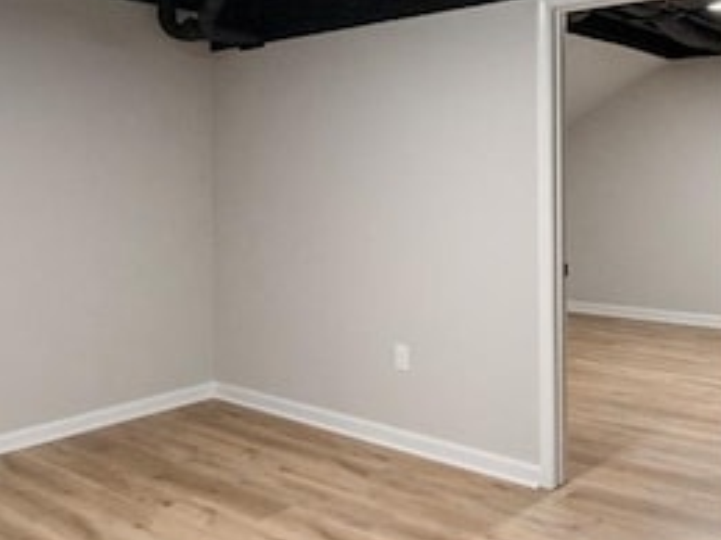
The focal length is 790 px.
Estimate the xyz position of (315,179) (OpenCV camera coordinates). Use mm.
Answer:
(-211, -493, 4228)

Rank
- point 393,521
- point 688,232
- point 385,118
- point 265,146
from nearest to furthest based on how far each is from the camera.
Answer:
point 393,521, point 385,118, point 265,146, point 688,232

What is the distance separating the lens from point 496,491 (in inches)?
133

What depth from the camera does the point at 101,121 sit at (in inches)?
173

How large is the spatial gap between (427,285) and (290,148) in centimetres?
118

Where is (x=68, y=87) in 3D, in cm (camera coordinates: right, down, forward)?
(-146, -96, 426)

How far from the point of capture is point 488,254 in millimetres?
3457

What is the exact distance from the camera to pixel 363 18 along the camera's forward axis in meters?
3.84

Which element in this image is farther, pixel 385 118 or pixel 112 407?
pixel 112 407

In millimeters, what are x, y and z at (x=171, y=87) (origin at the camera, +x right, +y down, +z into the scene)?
(-1050, -1063, 4651)

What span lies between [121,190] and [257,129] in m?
0.79

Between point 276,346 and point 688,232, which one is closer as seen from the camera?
point 276,346

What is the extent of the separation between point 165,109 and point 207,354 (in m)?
1.46

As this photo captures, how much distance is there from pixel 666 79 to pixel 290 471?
4981 millimetres

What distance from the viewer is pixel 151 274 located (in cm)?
468

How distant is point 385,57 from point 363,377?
63.3 inches

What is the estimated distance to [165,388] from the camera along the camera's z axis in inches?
189

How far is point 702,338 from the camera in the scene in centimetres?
617

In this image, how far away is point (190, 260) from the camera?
15.9 ft

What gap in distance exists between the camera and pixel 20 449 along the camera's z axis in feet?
13.9

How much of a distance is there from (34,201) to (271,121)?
1.23 meters

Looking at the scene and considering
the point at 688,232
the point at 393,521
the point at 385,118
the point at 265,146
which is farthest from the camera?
the point at 688,232

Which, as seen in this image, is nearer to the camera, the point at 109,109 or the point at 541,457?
the point at 541,457
